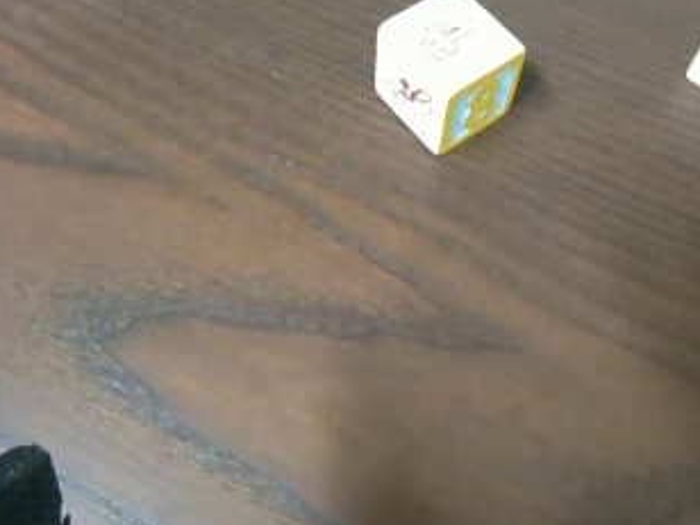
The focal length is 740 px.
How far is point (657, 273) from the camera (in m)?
0.208
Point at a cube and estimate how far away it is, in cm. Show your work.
Location: (451, 55)
Edges: (396, 16), (497, 118)
Size in the image = sqrt((497 - 396)**2 + (118 - 16)**2) = 144 px
Actual size ~ 4.3 cm
Depth = focal length * actual size / size in the image = 740 * 4.3 / 144 = 22.1 cm
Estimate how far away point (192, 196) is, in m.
0.210
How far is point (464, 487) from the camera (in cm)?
17.8
